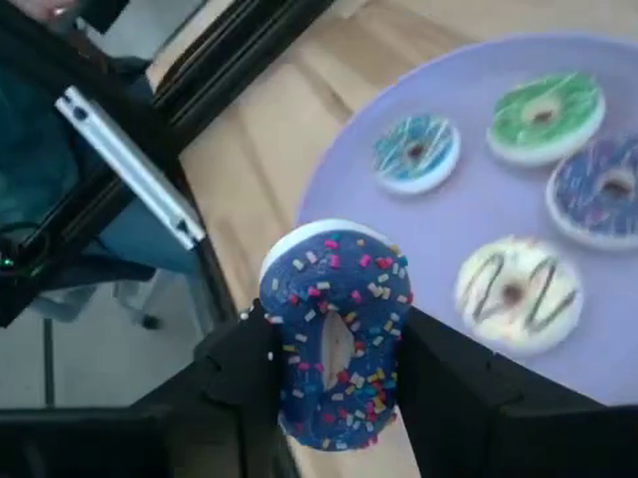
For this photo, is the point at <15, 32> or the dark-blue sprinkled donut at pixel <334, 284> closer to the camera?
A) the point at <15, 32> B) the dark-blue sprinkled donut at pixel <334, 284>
B)
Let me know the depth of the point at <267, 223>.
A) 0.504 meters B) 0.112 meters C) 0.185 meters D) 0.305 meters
D)
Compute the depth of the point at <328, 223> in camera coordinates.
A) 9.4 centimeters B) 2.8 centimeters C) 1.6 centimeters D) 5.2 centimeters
A)
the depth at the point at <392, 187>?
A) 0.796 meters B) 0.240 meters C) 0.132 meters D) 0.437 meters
B)
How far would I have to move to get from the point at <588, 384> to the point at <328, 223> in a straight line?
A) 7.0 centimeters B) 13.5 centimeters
B)
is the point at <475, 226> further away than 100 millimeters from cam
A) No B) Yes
B)
